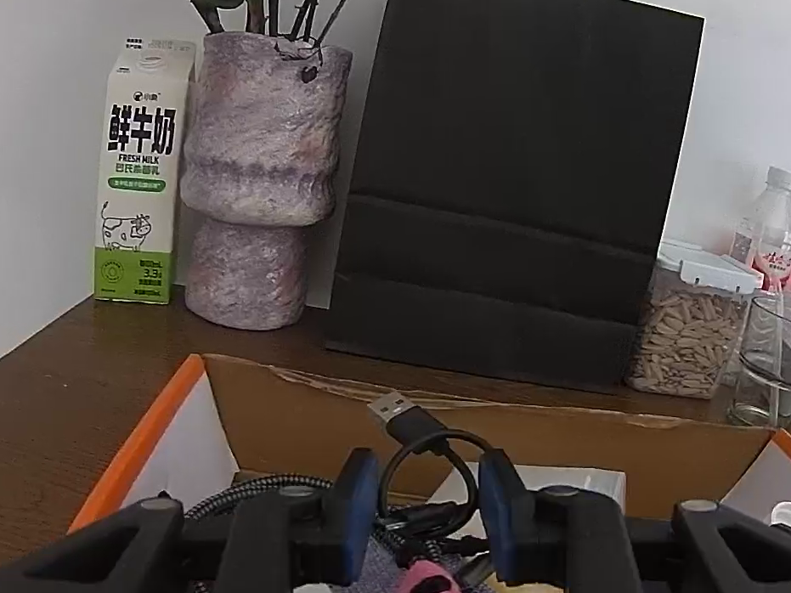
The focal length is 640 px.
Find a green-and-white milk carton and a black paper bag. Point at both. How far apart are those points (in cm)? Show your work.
Green-and-white milk carton: at (154, 73), depth: about 47.5 cm
Black paper bag: at (522, 131), depth: about 47.9 cm
Gap across the image: about 31.0 cm
Depth gap = 47.9 - 47.5 = 0.4 cm
Straight-line distance = sqrt(gap across the image^2 + depth gap^2) = sqrt(31.0^2 + 0.4^2) = 31.0 cm
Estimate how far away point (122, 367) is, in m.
0.418
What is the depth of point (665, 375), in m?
0.545
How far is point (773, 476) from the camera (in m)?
0.318
